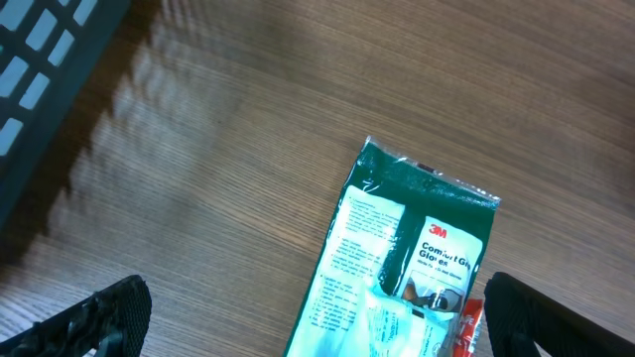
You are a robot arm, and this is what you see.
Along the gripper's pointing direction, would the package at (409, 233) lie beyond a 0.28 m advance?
No
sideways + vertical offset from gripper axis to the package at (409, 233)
Right 0.076 m, down 0.087 m
